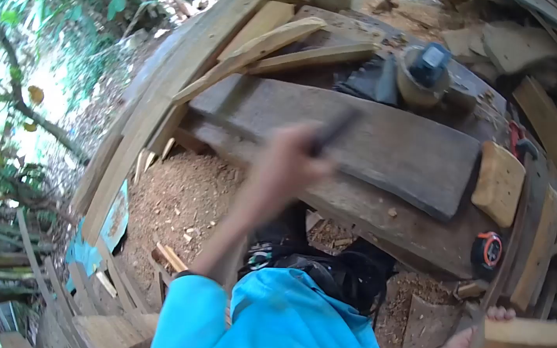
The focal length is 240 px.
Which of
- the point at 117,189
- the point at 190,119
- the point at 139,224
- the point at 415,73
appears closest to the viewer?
the point at 415,73

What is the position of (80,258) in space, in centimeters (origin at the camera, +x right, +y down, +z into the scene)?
(-197.2, 85.9, 169.4)

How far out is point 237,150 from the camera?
0.42m

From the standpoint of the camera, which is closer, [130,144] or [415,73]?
[415,73]

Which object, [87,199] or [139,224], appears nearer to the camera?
[87,199]

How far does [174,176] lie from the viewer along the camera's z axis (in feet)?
4.48

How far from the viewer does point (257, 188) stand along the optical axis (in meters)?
0.26

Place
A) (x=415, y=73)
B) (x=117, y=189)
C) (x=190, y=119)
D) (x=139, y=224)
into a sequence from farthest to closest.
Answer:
(x=139, y=224)
(x=190, y=119)
(x=117, y=189)
(x=415, y=73)

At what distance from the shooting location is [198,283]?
0.876ft

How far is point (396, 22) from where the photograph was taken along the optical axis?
1.50 m

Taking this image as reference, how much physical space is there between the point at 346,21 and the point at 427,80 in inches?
15.22

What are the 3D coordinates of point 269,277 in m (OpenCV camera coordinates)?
(-0.016, 0.187, 0.409)

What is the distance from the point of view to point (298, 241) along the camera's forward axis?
52.1 centimetres

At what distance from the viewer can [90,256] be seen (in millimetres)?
1550

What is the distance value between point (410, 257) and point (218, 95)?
496 millimetres

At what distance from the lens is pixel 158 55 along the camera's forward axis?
510mm

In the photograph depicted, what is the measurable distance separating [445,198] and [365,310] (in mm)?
321

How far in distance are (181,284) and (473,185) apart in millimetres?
498

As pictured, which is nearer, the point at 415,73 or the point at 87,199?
the point at 415,73

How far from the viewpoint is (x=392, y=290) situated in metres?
0.95

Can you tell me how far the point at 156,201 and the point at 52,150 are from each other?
8.12 meters

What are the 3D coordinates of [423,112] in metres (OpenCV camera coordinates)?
(0.281, -0.119, 0.395)

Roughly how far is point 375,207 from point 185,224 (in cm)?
112.2
